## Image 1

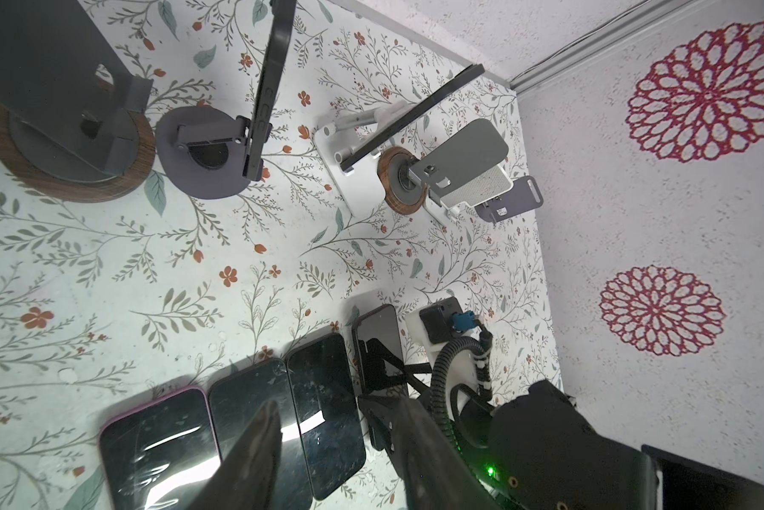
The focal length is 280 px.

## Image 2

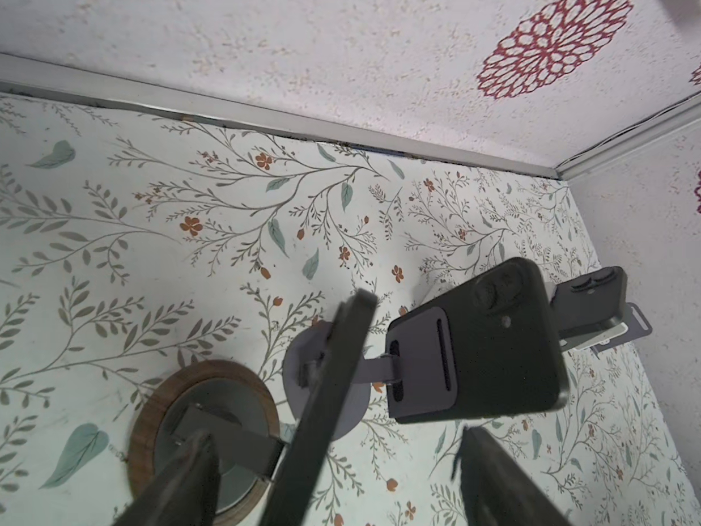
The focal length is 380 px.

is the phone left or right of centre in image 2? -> Right
